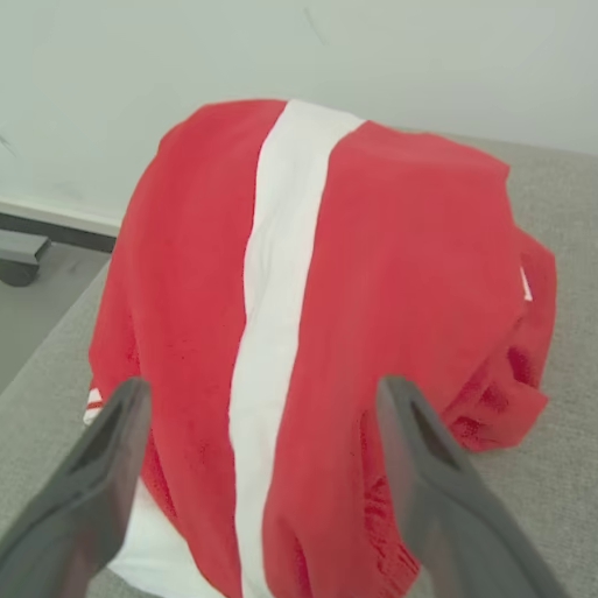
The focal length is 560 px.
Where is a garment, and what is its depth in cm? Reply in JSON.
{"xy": [326, 261], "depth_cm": 18.6}
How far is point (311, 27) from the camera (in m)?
0.533
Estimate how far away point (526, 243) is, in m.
0.246
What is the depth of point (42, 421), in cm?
28.6
